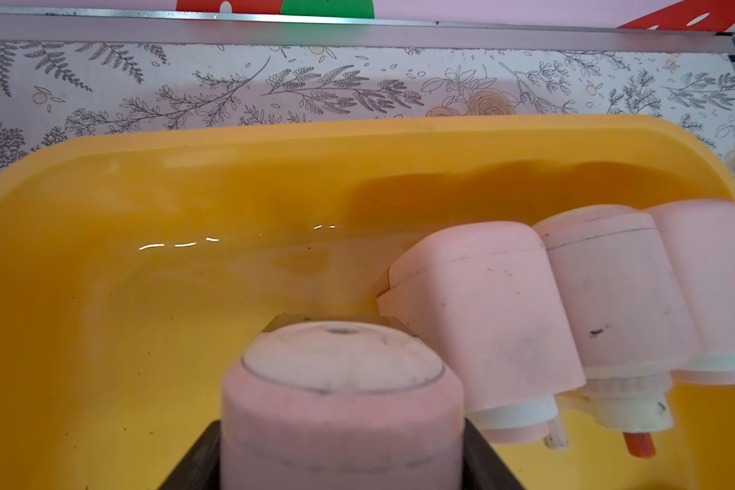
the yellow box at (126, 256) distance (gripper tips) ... 6 inches
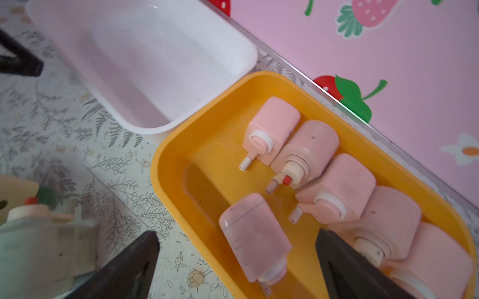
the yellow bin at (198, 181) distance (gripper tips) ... 7 inches
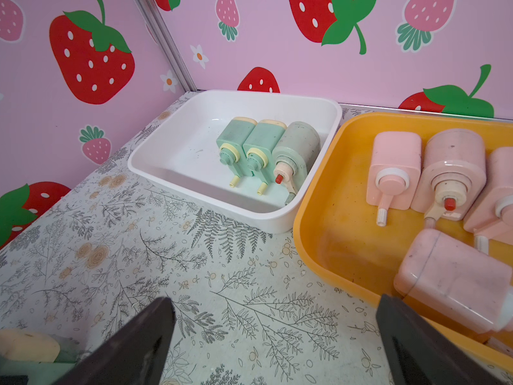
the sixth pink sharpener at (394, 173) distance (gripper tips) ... 8 inches
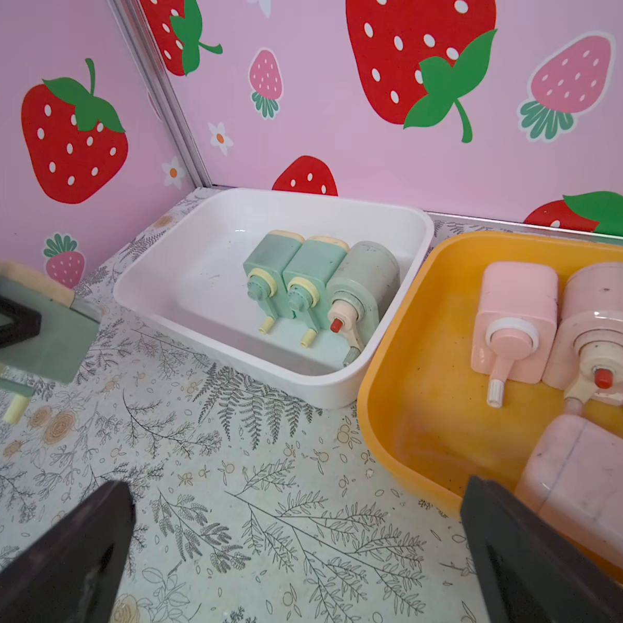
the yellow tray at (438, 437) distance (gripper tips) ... 9 inches
